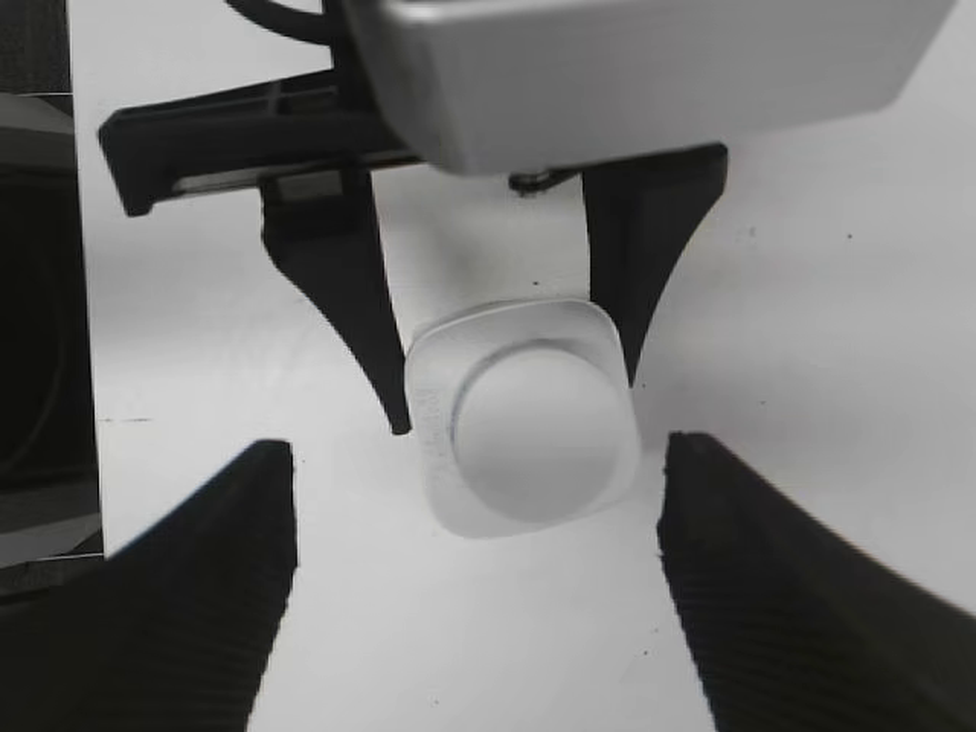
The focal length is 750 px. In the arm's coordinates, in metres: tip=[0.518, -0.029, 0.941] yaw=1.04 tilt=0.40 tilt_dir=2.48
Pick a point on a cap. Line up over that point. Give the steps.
Cap: pixel (542, 427)
Going straight down, the gripper lands at: (468, 443)
Gap right in the picture ≈ 0.016 m
Gap up in the picture ≈ 0.004 m
Picture right, in the arm's axes = (cos(yaw), sin(yaw)) = (cos(1.04), sin(1.04)) = (0.506, 0.862)
Picture up, in the arm's axes = (-sin(yaw), cos(yaw)) = (-0.862, 0.506)
Move = gap right × picture right + gap up × picture up = 0.016 × (0.506, 0.862) + 0.004 × (-0.862, 0.506) = (0.005, 0.016) m
Target = tip + move = (0.518, -0.029) + (0.005, 0.016) = (0.523, -0.013) m
Distance to move = √(0.005² + 0.016²) = 0.017 m
Already lined up (within 0.02 m)? 0.017 < 0.02, so yes
